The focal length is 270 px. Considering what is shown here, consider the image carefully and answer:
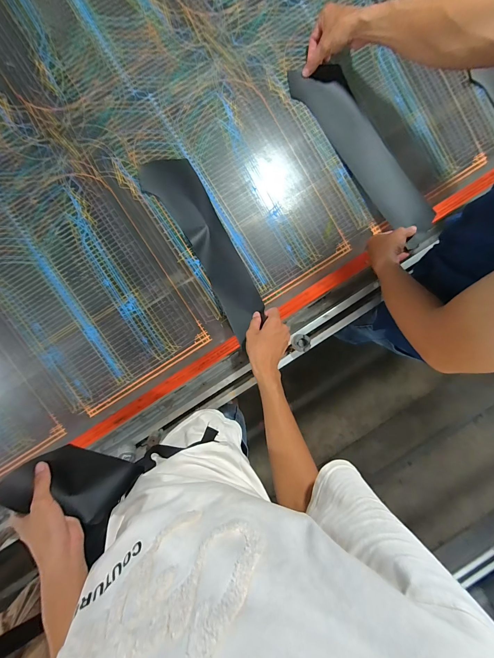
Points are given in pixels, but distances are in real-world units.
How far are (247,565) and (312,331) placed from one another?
0.471m

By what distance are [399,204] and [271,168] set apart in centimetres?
30.0

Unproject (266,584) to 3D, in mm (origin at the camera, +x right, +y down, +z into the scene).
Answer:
(15, 203, 216)

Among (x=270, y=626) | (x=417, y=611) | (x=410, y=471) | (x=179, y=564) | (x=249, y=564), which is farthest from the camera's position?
(x=410, y=471)

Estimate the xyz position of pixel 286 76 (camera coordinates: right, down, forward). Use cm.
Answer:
(8.9, -57.1, 61.6)

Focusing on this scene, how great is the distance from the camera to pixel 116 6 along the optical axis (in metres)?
0.596

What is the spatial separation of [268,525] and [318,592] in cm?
9.1

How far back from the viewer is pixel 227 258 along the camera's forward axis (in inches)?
23.47

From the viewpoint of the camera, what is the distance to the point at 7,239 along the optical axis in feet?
1.963

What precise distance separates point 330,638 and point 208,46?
936 mm

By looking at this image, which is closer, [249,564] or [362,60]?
[249,564]

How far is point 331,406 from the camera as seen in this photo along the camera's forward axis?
59.81 inches

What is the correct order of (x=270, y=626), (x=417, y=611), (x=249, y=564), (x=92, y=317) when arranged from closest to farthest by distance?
(x=417, y=611), (x=270, y=626), (x=249, y=564), (x=92, y=317)

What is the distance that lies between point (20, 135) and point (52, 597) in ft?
2.752

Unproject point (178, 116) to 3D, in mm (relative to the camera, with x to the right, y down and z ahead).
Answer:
(-152, -473, 608)

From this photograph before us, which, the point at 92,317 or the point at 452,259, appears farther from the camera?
the point at 92,317

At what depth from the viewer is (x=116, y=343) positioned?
62.2 cm

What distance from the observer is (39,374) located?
0.615 meters

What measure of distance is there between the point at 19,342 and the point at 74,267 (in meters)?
0.205

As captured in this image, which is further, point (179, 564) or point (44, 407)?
point (44, 407)

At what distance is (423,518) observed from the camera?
1524mm

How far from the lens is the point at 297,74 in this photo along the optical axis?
2.021 feet

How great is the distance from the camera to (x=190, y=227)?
61.4 centimetres
